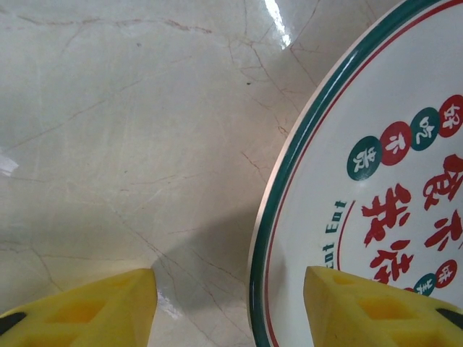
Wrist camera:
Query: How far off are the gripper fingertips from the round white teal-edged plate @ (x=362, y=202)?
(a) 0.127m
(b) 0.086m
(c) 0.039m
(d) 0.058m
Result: (d) 0.058m
